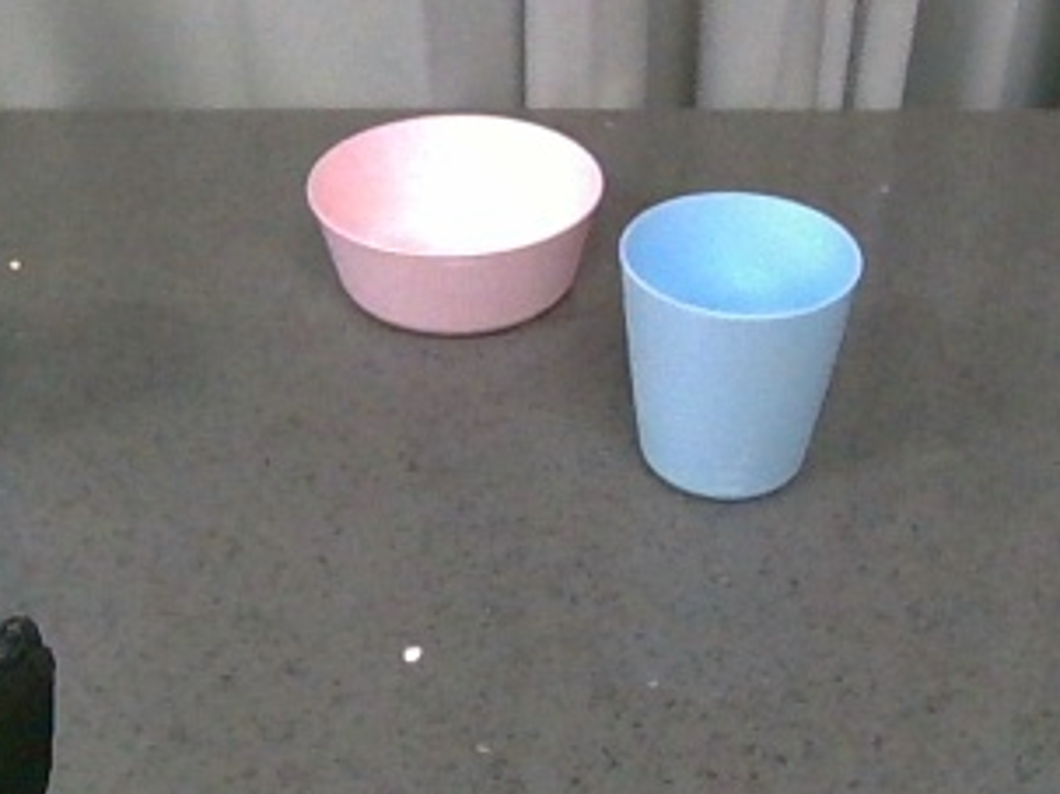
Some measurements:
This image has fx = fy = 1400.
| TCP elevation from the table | 9.2in |
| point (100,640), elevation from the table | 0.0in |
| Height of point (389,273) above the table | 1.1in |
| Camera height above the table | 12.1in |
